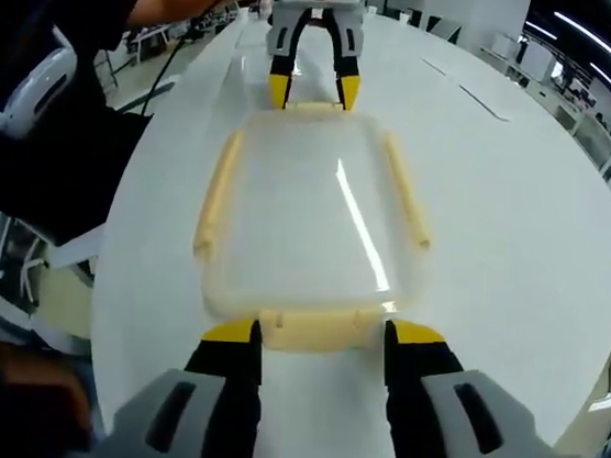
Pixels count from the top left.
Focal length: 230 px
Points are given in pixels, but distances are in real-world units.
**How long would a straight line from the point at 154,102 to the point at 425,238 be? No need to be exact.**
About 74 cm, straight-line.

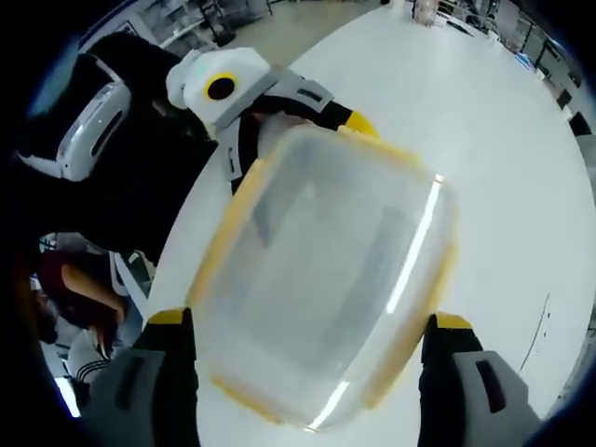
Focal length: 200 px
**How long would a straight line from the point at 264,97 to the point at 402,301 be? No need to be exact.**
About 23 cm, straight-line.

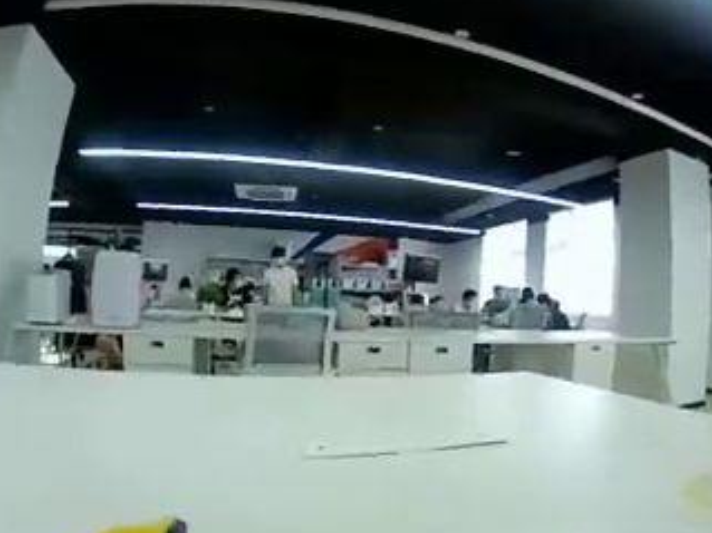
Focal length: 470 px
**How long would a straight line from the point at 684,511 to the point at 592,130 be? No need to be exact.**
About 442 cm, straight-line.

